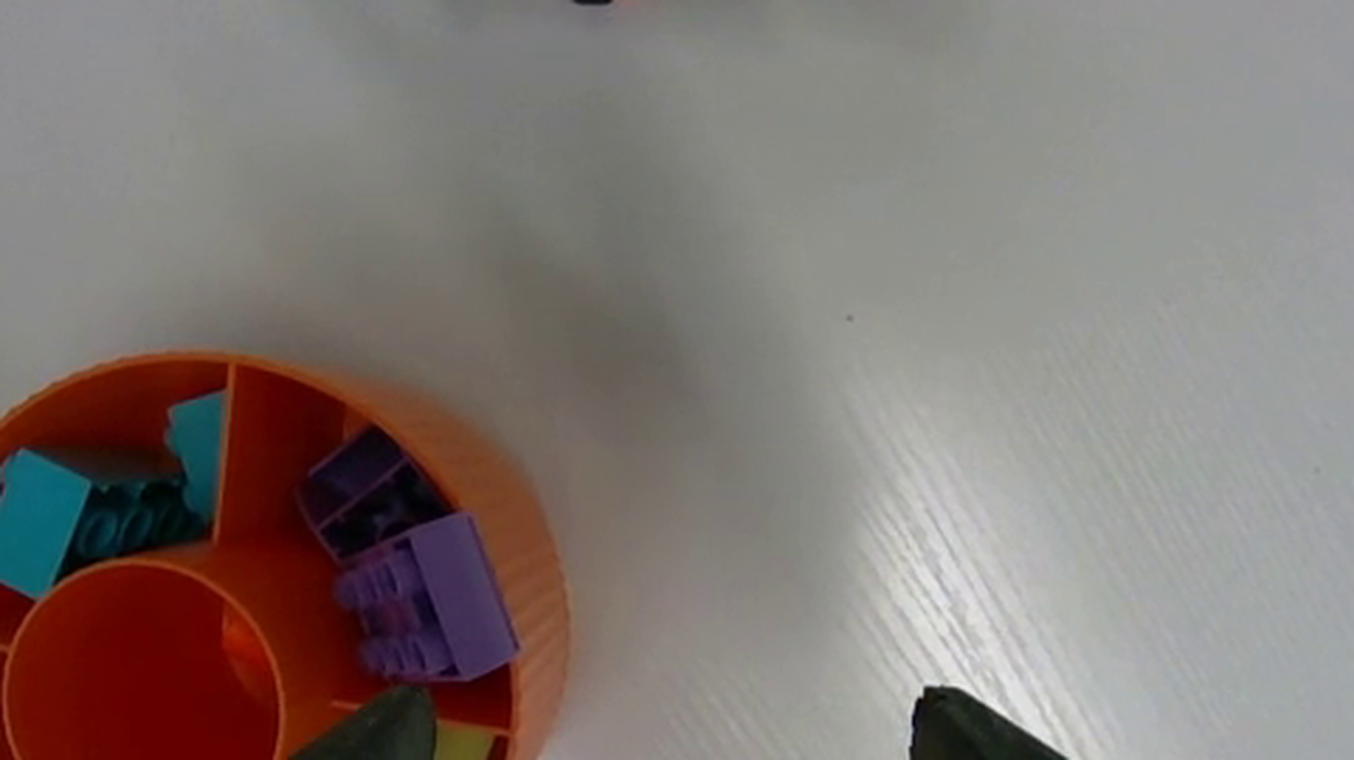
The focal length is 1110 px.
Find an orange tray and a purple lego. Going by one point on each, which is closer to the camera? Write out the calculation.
Orange tray: at (102, 705), depth ≈ 25.6 cm
Purple lego: at (423, 592), depth ≈ 21.9 cm
Depths: 21.9 < 25.6
Closer: purple lego
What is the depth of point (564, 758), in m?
0.342
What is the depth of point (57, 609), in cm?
23.1
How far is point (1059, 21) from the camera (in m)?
0.310
